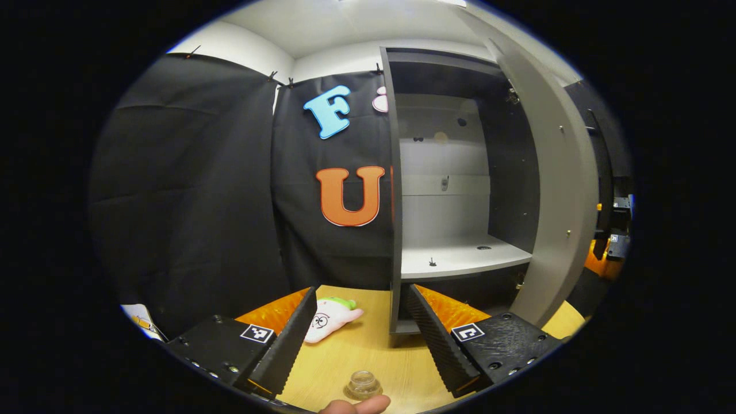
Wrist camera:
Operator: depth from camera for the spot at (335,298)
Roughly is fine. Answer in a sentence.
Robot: I'd estimate 540 mm.
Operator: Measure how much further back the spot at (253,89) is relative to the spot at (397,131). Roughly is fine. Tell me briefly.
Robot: Roughly 323 mm farther from the camera.
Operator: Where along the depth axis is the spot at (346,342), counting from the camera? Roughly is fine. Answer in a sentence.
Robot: The depth is 433 mm.
